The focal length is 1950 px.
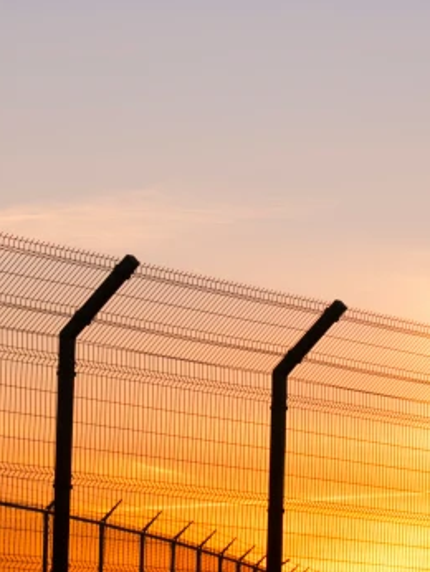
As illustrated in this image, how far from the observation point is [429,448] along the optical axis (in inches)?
678

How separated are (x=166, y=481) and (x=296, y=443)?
1717 millimetres

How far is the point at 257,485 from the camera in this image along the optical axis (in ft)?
51.1

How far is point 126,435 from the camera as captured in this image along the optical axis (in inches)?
568

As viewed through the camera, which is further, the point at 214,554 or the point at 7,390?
the point at 214,554

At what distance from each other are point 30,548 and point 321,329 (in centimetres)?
303

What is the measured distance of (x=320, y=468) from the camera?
16.1 m

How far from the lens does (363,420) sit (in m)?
16.5

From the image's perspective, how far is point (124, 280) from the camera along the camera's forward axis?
547 inches

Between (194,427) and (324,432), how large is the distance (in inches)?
64.3

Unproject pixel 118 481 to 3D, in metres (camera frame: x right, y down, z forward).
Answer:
(-0.70, 1.42, 14.29)

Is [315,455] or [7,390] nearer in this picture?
[7,390]

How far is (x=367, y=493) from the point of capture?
16.4 m

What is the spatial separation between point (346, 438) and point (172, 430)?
2131 millimetres

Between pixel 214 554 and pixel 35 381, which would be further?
pixel 214 554

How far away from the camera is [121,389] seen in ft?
47.2

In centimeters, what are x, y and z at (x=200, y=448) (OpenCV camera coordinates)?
(-11, 124, 1499)

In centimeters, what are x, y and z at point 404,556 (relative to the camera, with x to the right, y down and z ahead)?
(160, 229, 1678)

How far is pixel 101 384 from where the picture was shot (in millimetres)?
14258

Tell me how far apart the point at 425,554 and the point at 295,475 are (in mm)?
1805

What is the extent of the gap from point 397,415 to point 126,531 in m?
2.86
